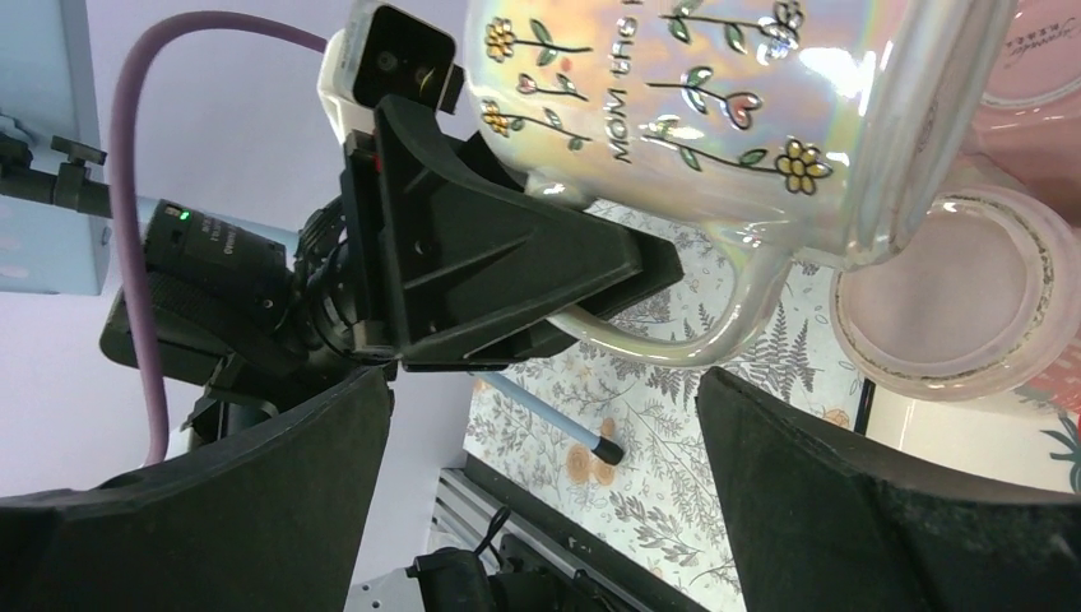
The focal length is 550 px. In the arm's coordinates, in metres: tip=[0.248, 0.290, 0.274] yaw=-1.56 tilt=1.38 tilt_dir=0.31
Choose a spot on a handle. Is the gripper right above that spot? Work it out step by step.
Handle: at (717, 342)
Where the gripper would land: (965, 439)
Gap right in the picture: about 0.034 m (measured in the arm's xy plane; from this camera angle, the point appears left of the landing spot)
Gap up in the picture: about 0.008 m
Picture right, in the arm's axes = (cos(yaw), sin(yaw)) = (cos(-1.56), sin(-1.56)) = (0.011, -1.000)
Picture up, in the arm's axes = (-sin(yaw), cos(yaw)) = (1.000, 0.011)
Move = gap right * picture right + gap up * picture up = 0.034 * (0.011, -1.000) + 0.008 * (1.000, 0.011) = (0.008, -0.034) m
New position = tip + move = (0.248, 0.290) + (0.008, -0.034) = (0.256, 0.256) m
Distance to move = sqrt(0.008^2 + (-0.034)^2) = 0.035 m
Lined up (within 0.02 m)? 0.035 >= 0.02, so no
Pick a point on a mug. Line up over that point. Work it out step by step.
Mug: at (945, 293)
Where the gripper would land: (965, 439)
Gap right in the picture: about 0.046 m (measured in the arm's xy plane; from this camera angle, the point appears left of the landing spot)
Gap up in the picture: about 0.043 m
Picture right, in the arm's axes = (cos(yaw), sin(yaw)) = (cos(-1.56), sin(-1.56)) = (0.011, -1.000)
Picture up, in the arm's axes = (-sin(yaw), cos(yaw)) = (1.000, 0.011)
Move = gap right * picture right + gap up * picture up = 0.046 * (0.011, -1.000) + 0.043 * (1.000, 0.011) = (0.044, -0.046) m
New position = tip + move = (0.248, 0.290) + (0.044, -0.046) = (0.292, 0.244) m
Distance to move = sqrt(0.044^2 + (-0.046)^2) = 0.064 m
Lined up to begin with (within 0.02 m)? 0.064 >= 0.02, so no
